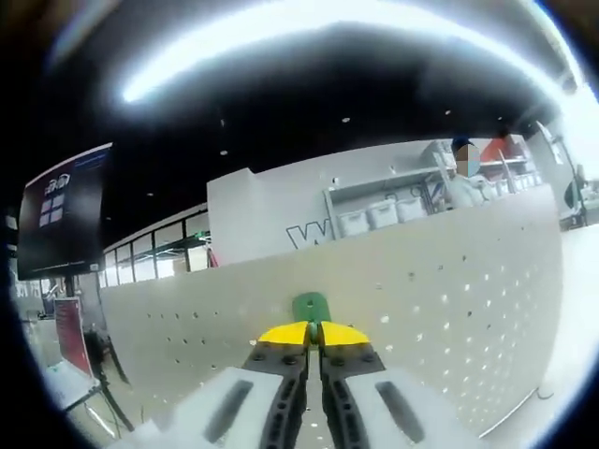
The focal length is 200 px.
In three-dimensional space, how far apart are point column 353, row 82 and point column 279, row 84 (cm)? 75 cm.
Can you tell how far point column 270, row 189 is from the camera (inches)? 110 in.
